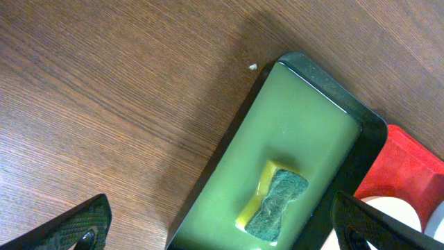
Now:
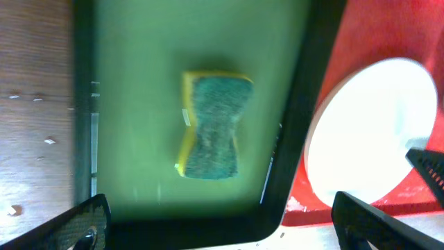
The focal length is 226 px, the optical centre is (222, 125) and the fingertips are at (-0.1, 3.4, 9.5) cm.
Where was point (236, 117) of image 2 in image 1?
[291, 200]
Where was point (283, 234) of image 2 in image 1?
out of view
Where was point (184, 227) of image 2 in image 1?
out of view
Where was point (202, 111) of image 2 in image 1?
[275, 190]
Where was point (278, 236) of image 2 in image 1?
out of view
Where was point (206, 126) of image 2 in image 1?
[272, 200]
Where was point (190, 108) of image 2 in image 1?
[265, 184]
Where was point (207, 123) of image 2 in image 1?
[273, 198]
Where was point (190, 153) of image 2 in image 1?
[254, 215]
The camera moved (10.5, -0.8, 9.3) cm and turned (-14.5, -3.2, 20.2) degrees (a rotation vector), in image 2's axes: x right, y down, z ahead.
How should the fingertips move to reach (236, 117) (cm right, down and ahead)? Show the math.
Same point in image 1: (291, 200)
Lens distortion: small
Without the rotation = (291, 200) rotated by (14.5, 3.2, -20.2) degrees = (314, 113)
Parallax in x = 314 - 236 = 78 px
Pixels from centre = 314 - 222 = 92 px
Depth = (focal length * move right - pixels from centre * move ahead) / parallax = (226 * 10.5 - 92 * 9.3) / 78 = (2373 - 855.6) / 78 = 1517.4 / 78 = 19.5 cm
Right of the camera = (x - centre x) * depth / focal length = (236 - 222) * 19.5 / 226 = 1.2 cm
Down from the camera = (y - centre y) * depth / focal length = (117 - 125) * 19.5 / 226 = -0.7 cm
Offset = (right, down, depth) - fingertips = (1.2, -0.7, 19.5) - (-0.1, 3.4, 9.5) = (1.3, -4.1, 10.0) cm
Is that point where the fingertips would close? no
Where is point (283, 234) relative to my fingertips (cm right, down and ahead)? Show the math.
Same point in image 1: out of view, so can't triangulate
Estimated depth ~ 30.2 cm
Right of the camera = (x - centre x) * depth / focal length = (283 - 222) * 30.2 / 226 = 8.2 cm
Down from the camera = (y - centre y) * depth / focal length = (234 - 125) * 30.2 / 226 = 14.6 cm
Offset = (right, down, depth) - fingertips = (8.2, 14.6, 30.2) - (-0.1, 3.4, 9.5) = (8.3, 11.2, 20.7) cm
Is that point where the fingertips would close? no
